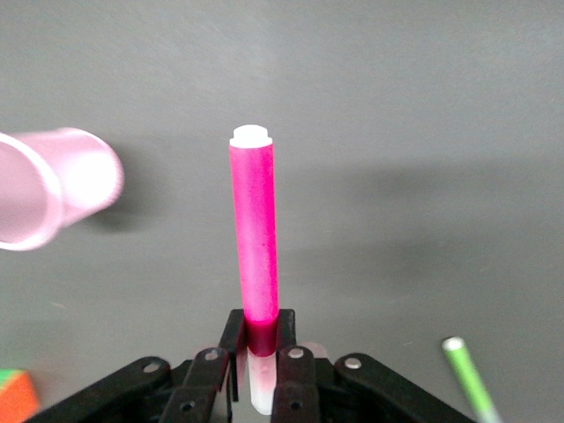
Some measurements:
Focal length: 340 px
the green pen at (466, 377) distance to camera: 14.7 inches
sensor-to-spot at pixel (177, 241) distance: 14.0 inches
camera range to the pink marker at (253, 234): 4.8 inches
sensor-to-pink cup at (55, 186) distance: 10.1 inches
